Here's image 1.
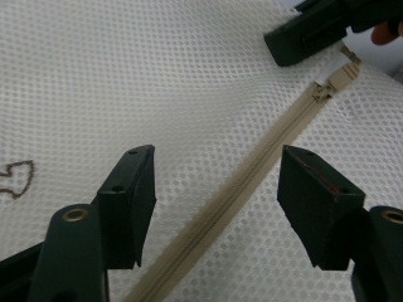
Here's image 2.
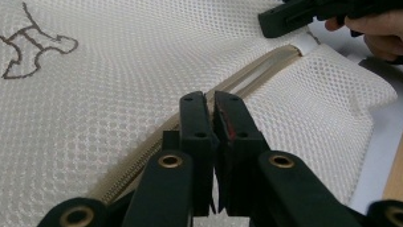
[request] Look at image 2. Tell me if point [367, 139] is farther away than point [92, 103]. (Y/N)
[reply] Y
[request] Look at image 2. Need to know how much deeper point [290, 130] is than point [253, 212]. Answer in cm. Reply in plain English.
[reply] The gap is 10.0 centimetres.
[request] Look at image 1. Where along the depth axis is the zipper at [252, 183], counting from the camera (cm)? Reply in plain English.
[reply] 14.7 centimetres or so.
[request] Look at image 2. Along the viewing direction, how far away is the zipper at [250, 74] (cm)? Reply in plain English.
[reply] The zipper at [250, 74] sits about 20.0 centimetres away.
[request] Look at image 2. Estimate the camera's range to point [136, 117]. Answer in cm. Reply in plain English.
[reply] 15.2 centimetres from the camera.
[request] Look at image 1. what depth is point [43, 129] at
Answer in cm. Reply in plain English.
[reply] I'd estimate 16.1 centimetres.
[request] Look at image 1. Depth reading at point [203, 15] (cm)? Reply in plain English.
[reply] The camera is 18.4 centimetres from point [203, 15].
